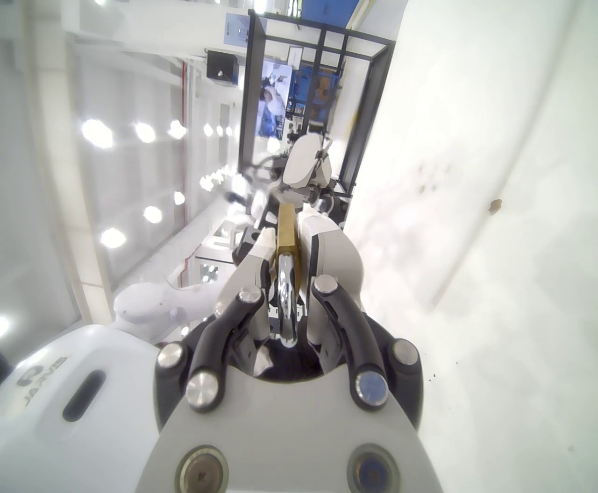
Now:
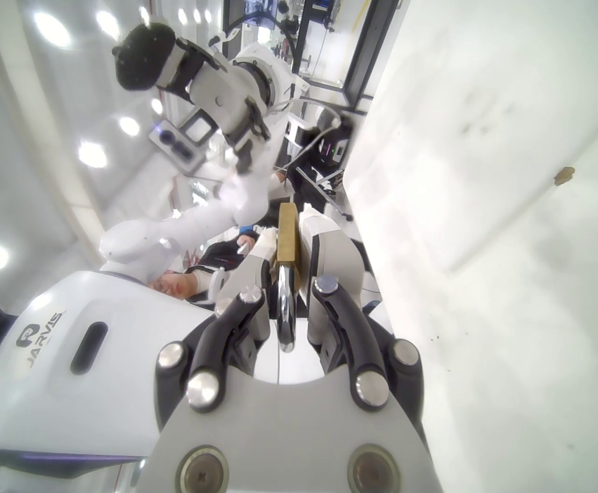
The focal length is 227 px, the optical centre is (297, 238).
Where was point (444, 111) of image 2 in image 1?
[406, 180]
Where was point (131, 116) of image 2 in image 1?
[155, 206]
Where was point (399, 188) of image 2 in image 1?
[382, 245]
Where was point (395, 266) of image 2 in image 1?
[388, 314]
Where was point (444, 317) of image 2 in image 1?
[434, 352]
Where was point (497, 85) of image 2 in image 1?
[436, 155]
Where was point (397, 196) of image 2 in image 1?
[382, 251]
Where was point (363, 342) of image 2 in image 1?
on the gripper
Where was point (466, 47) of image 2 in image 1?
[414, 135]
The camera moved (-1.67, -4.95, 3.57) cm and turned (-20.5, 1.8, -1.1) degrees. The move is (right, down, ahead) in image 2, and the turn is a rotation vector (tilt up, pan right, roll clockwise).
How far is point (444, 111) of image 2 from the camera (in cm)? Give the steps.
Match in image 1: (406, 180)
Lens distortion: too large to triangulate
Depth by eye ≈ 26.2 cm
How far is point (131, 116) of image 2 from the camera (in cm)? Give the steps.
Match in image 1: (155, 206)
Lens distortion: too large to triangulate
Depth by eye ≈ 376.3 cm
